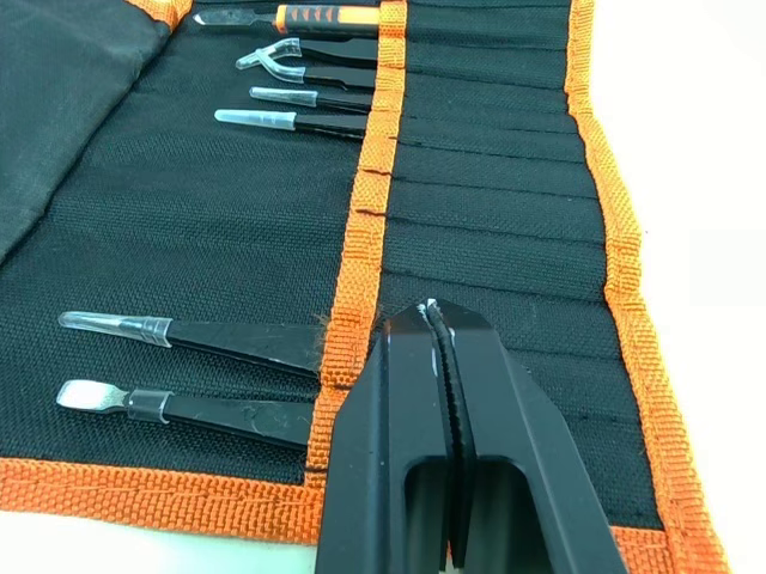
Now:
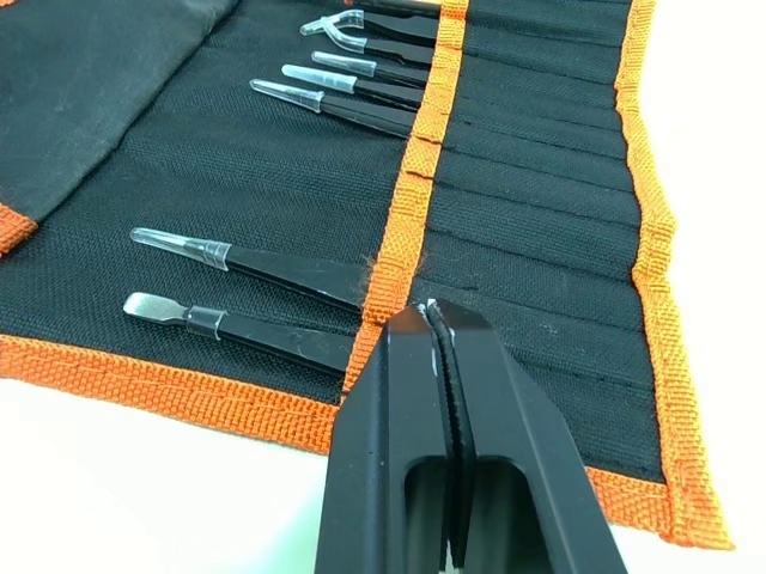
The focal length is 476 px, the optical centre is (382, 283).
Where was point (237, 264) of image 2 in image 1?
[179, 340]
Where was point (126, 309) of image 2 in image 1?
[60, 400]
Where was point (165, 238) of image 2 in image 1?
[98, 319]
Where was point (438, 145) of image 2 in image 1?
[388, 176]
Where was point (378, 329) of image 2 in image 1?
[339, 391]
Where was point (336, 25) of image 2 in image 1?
[273, 56]
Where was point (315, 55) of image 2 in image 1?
[253, 91]
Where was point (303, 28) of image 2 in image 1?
[238, 62]
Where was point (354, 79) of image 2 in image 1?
[294, 115]
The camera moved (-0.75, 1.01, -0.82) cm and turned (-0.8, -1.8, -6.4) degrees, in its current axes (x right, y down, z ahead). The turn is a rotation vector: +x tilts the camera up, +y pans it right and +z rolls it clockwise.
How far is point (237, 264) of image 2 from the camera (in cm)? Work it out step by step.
Match in image 1: (179, 340)
Lens distortion: small
With the camera's turn undone = (179, 340) rotated by (0.8, 1.8, 6.4) degrees = (192, 311)
Shift in y = 311 - 264 = 47 px
Pixels from centre = 311 - 283 = 28 px
Depth = (focal length * move down - pixels from centre * move ahead) / shift = (476 * 1.01 - 28 * (-0.82)) / 47 = (480.76 - (-22.96)) / 47 = 503.72 / 47 = 10.7 cm
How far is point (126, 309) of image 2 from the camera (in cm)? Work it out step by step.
Match in image 1: (60, 400)
Lens distortion: small
With the camera's turn undone = (60, 400) rotated by (0.8, 1.8, 6.4) degrees = (72, 356)
Shift in x = 72 - 126 = -54 px
Pixels from centre = 72 - 382 = -310 px
Depth = (focal length * move right - pixels from centre * move ahead) / shift = (476 * (-0.75) - (-310) * (-0.82)) / (-54) = (-357 - 254.2) / (-54) = -611.2 / (-54) = 11.3 cm
